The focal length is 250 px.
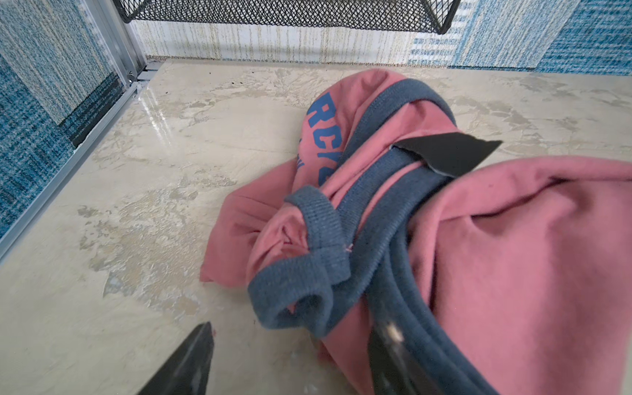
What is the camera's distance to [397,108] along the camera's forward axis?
0.16m

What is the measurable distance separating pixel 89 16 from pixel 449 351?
1.631ft

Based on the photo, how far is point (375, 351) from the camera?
0.09 meters

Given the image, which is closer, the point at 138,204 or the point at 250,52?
the point at 138,204

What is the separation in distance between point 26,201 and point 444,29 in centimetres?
46.6

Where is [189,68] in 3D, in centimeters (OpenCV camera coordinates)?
(-18.7, -17.7, 34.5)

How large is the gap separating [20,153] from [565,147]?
580 millimetres

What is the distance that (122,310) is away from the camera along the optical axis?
5.97 inches

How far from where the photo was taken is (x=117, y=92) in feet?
1.19

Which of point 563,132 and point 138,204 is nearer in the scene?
point 138,204

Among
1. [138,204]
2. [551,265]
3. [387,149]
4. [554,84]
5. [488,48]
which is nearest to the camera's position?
[551,265]

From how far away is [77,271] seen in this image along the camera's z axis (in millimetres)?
163

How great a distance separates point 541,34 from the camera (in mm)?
389

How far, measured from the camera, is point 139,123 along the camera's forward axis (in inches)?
10.45

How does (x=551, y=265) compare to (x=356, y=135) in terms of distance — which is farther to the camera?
(x=356, y=135)

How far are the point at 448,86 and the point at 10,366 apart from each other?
485 mm

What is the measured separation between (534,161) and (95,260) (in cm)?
27.2

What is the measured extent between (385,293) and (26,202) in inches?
14.67

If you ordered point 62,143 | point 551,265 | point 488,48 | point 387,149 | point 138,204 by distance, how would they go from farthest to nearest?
point 488,48 → point 62,143 → point 138,204 → point 387,149 → point 551,265

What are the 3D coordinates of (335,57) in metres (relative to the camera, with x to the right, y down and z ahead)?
(0.028, -0.204, 0.389)

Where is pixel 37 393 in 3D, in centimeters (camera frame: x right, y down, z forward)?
(-15.7, 10.4, 12.3)

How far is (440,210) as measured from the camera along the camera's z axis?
0.371 feet

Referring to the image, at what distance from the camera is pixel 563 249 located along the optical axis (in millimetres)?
108
